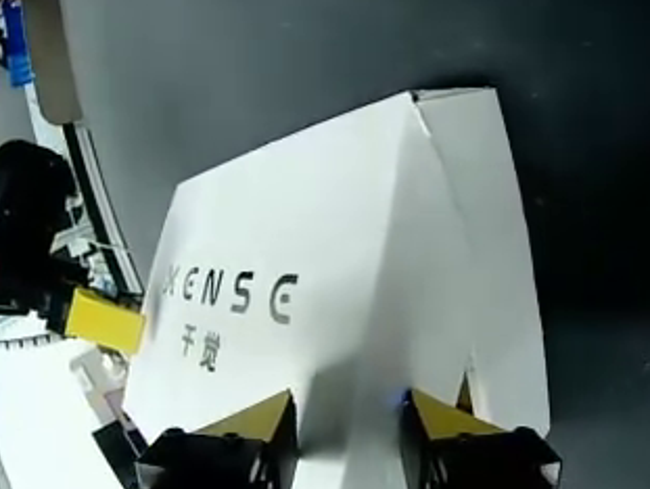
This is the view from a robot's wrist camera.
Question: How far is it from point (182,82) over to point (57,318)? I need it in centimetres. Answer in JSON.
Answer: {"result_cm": 19.7}

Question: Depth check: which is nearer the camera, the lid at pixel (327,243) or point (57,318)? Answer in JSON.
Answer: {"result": "lid at pixel (327,243)"}

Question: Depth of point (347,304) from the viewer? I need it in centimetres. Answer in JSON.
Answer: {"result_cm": 10.8}

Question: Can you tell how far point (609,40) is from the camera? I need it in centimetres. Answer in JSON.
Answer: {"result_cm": 9.3}

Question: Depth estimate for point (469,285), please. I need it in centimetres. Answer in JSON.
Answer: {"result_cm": 11.6}

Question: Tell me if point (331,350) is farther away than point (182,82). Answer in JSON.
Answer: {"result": false}

